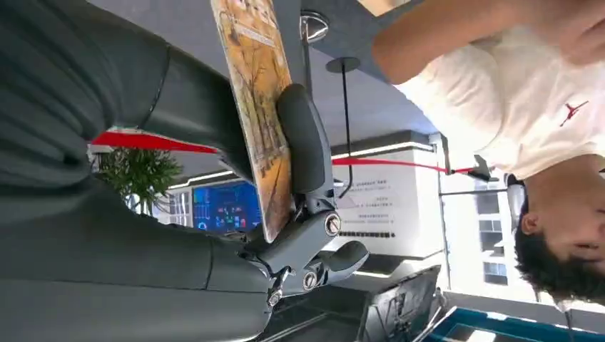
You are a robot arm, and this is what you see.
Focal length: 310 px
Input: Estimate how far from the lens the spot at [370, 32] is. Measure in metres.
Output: 1.874 metres.
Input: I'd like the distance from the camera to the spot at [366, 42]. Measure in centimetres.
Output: 198.2 centimetres.
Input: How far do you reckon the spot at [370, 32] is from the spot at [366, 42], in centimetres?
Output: 10.9 centimetres.
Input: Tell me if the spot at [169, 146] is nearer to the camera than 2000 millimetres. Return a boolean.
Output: True
